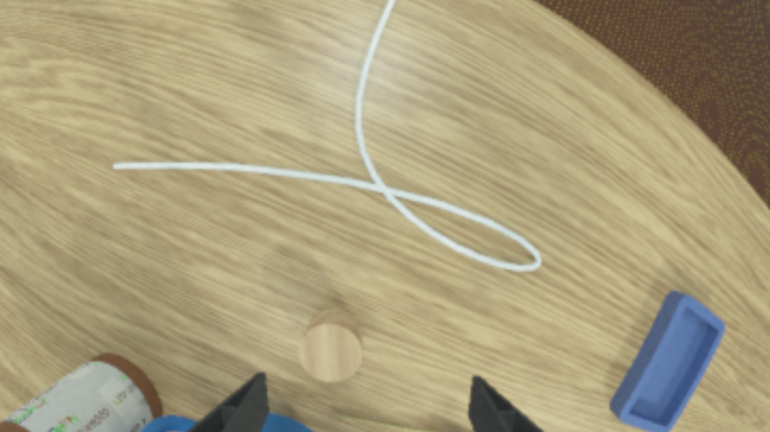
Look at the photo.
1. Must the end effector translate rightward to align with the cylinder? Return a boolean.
False
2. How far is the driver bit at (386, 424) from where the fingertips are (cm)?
From the fingertips, the distance to the driver bit at (386, 424) comes to 9.0 centimetres.
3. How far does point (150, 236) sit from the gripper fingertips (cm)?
Point (150, 236) sits 15.6 centimetres from the gripper's fingertips.
